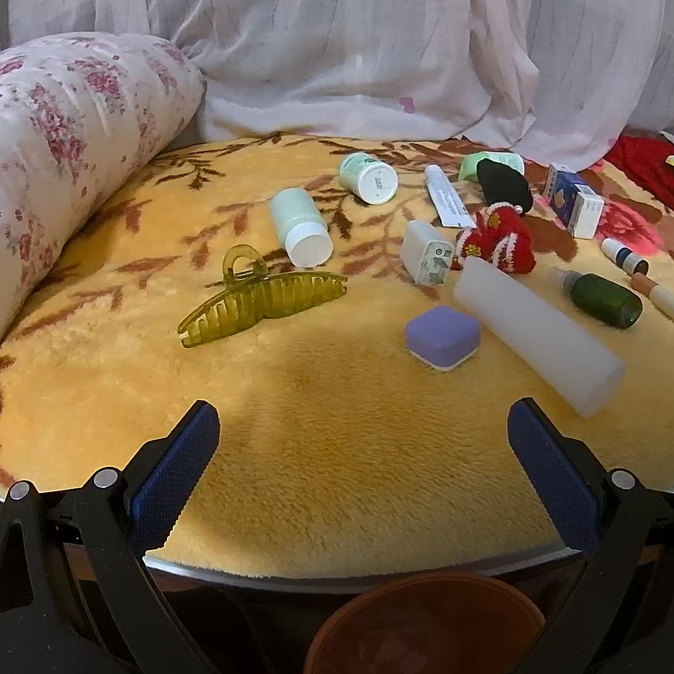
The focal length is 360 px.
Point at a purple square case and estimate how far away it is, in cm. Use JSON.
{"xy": [443, 337], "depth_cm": 17.1}
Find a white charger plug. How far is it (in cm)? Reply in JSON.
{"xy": [426, 259], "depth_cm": 25.5}
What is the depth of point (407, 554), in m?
0.123
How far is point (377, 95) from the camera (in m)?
0.571
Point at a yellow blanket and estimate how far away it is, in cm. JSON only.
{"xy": [362, 451], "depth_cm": 14.1}
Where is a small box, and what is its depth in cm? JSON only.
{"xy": [574, 207], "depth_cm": 34.5}
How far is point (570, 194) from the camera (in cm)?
35.5
